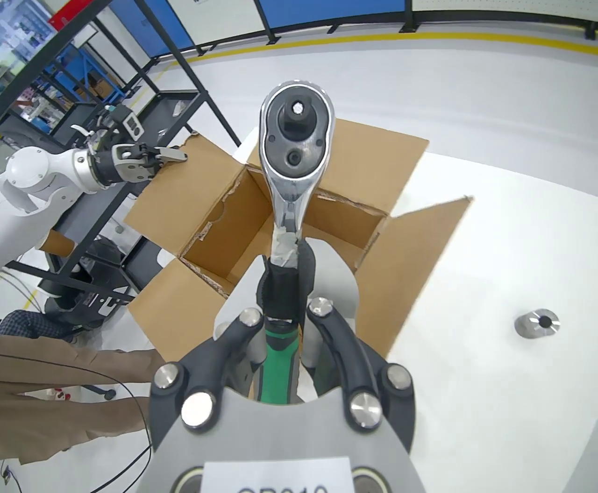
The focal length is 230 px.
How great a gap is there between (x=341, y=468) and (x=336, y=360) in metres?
0.025

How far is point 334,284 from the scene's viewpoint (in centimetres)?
9.2

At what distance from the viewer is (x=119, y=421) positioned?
0.737 meters

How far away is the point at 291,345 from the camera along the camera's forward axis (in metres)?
0.119

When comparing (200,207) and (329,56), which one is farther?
(329,56)

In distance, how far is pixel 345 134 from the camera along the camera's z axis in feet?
1.256

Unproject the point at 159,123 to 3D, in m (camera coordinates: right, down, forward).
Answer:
(-0.483, -0.440, 0.783)

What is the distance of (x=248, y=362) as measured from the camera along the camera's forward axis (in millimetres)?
79

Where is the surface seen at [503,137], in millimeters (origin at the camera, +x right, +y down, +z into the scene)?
(1128, -582, 1107)

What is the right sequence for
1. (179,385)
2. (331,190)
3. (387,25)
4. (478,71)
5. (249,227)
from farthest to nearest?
(387,25)
(478,71)
(249,227)
(331,190)
(179,385)

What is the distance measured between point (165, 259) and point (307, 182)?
0.695 meters

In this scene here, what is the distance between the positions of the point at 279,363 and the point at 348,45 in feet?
8.458

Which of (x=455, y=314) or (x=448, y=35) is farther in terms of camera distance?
(x=448, y=35)

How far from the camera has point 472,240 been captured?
1.335 feet

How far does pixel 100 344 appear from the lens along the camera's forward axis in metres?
1.293

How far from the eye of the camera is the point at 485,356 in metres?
0.336

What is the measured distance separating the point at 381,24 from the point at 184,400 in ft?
9.225

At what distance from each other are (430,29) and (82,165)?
2.506 m

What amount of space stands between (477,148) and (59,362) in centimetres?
196.2

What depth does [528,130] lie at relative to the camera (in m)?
1.072

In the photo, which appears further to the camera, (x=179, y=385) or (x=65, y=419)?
(x=65, y=419)

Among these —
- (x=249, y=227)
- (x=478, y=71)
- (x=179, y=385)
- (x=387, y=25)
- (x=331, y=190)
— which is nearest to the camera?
(x=179, y=385)

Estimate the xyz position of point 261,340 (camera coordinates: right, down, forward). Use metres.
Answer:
(-0.011, 0.034, 0.081)
